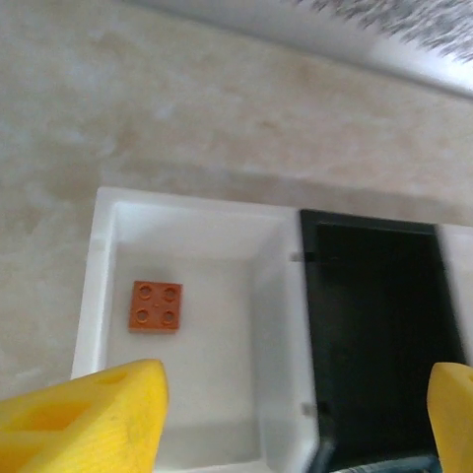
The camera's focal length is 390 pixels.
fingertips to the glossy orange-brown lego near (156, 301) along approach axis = 0.143m
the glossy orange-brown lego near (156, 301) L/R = Left
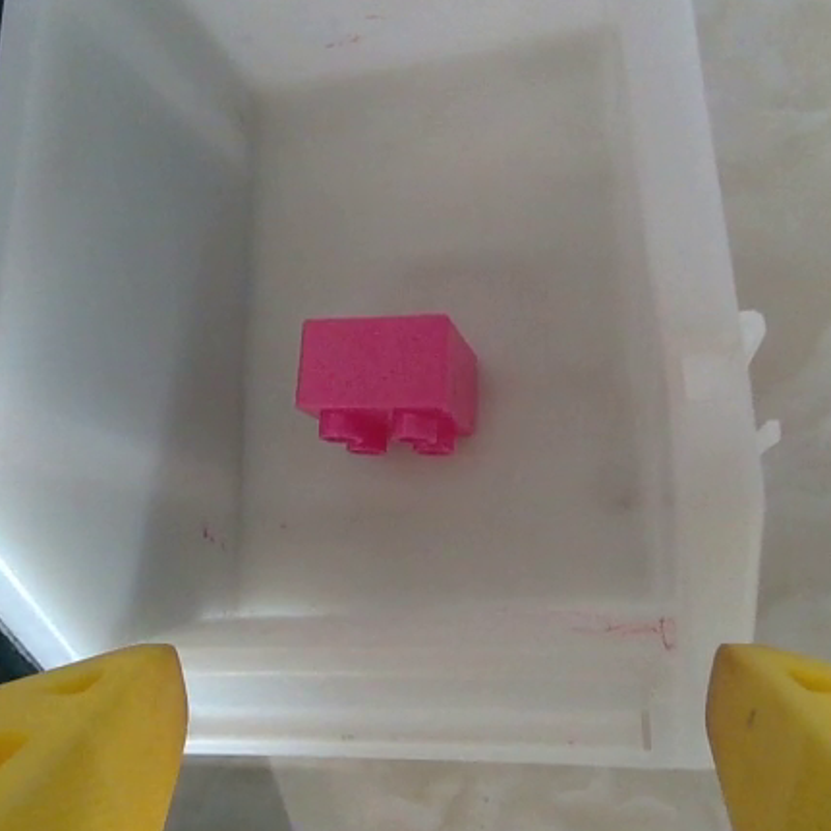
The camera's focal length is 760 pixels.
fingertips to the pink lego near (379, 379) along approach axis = 0.071m
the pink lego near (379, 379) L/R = Left
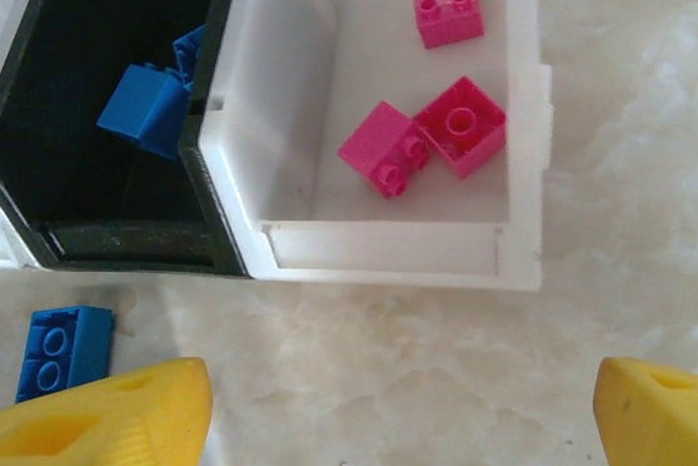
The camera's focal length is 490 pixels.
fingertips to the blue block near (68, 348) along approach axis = 0.115m
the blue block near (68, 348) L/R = Left
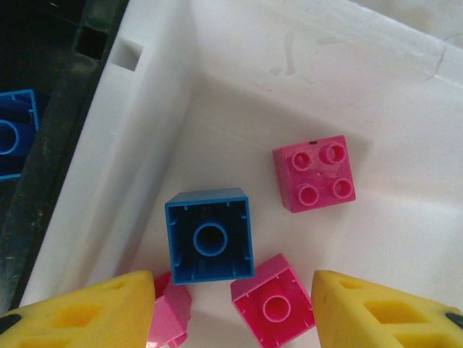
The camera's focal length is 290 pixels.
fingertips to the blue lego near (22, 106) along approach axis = 0.050m
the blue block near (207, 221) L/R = Left
